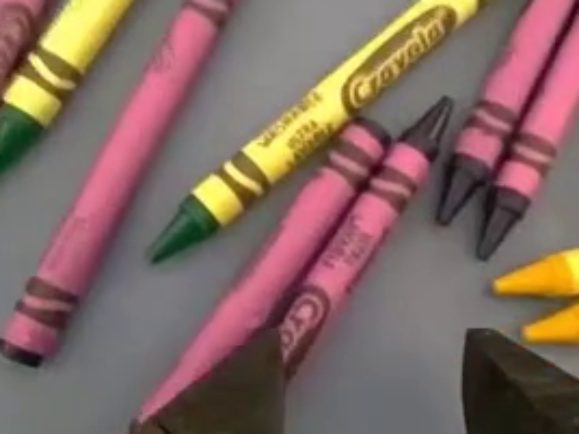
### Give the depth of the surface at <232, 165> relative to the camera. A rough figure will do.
It's 0.13m away.

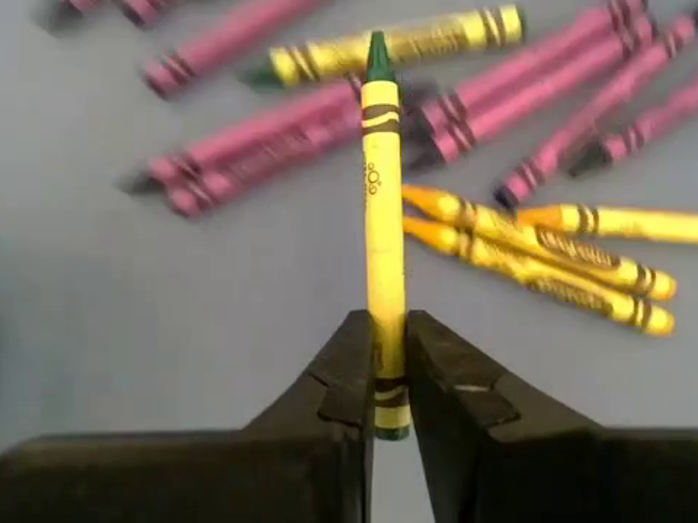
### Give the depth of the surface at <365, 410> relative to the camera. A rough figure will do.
It's 0.07m away.

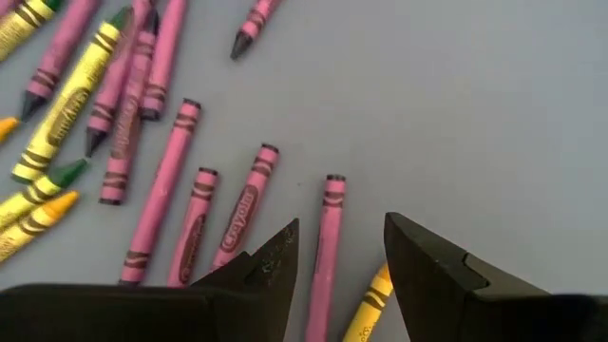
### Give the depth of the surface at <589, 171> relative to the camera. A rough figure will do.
It's 0.14m away.

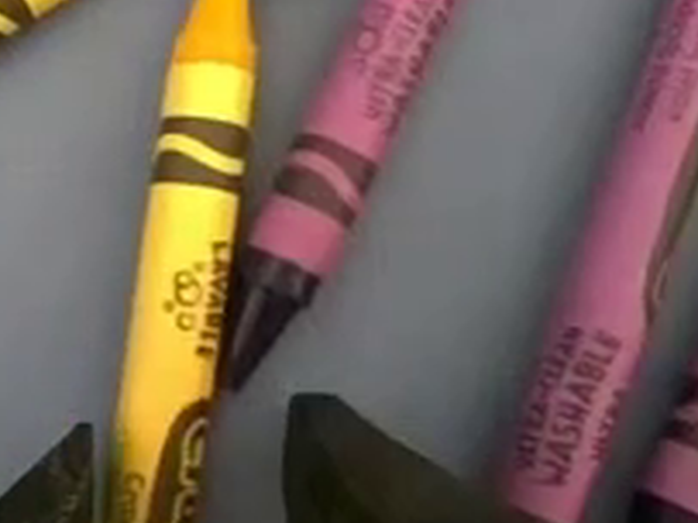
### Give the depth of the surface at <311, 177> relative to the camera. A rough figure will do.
It's 0.10m away.

